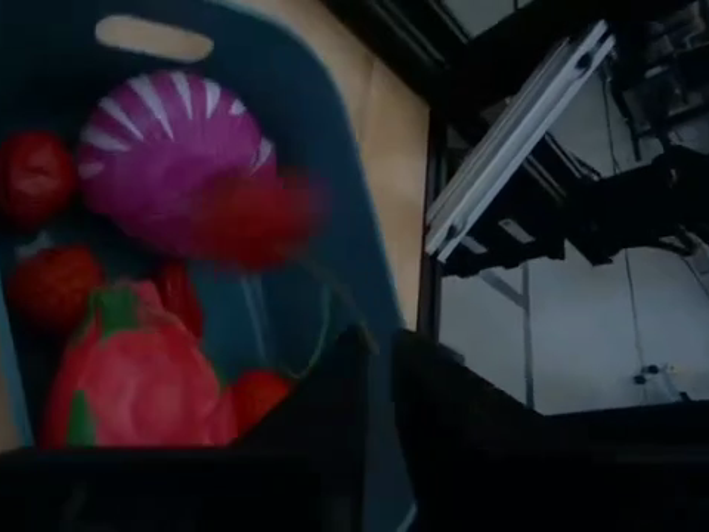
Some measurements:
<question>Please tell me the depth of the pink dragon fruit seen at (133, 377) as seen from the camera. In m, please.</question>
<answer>0.106</answer>
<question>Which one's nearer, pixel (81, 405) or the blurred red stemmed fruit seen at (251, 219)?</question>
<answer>pixel (81, 405)</answer>
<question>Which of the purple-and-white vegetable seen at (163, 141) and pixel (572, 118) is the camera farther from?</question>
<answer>pixel (572, 118)</answer>
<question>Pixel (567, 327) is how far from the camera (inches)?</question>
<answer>90.0</answer>
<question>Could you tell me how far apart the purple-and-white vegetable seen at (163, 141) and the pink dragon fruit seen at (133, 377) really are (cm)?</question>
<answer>6.1</answer>
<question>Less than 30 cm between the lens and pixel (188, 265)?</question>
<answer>yes</answer>
